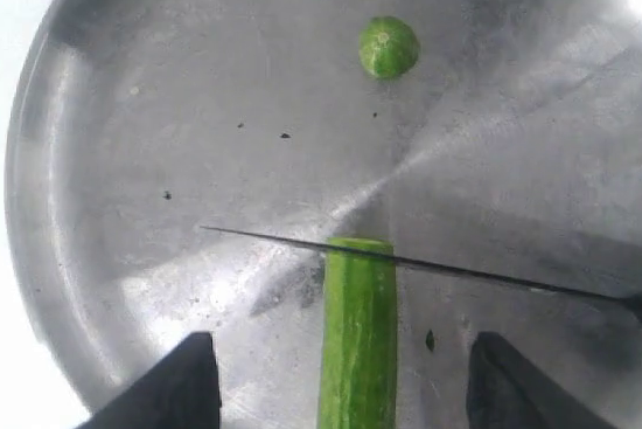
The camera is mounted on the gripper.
To be aimed dead at the plate seen at (84, 142), I should move in my camera view up.
Counting only the direction the gripper points, the plate seen at (84, 142) is ahead of the jaw tips by 9.8 cm.
To center on the plate seen at (84, 142), the arm must translate left.
